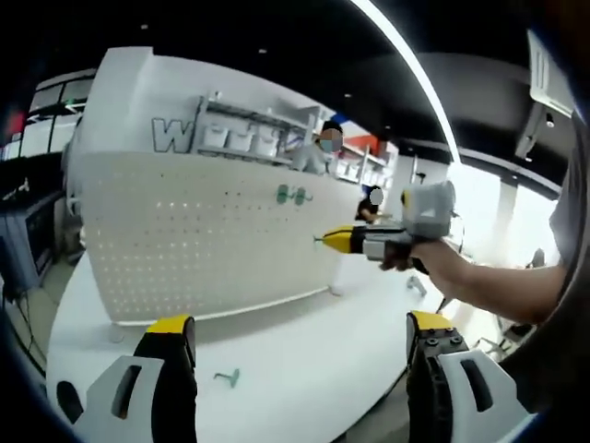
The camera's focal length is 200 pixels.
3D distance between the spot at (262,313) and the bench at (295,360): 0.169 metres
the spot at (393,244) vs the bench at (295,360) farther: The bench at (295,360)
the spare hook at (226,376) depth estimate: 0.272 metres
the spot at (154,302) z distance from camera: 0.314 metres
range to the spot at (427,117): 2.656 metres
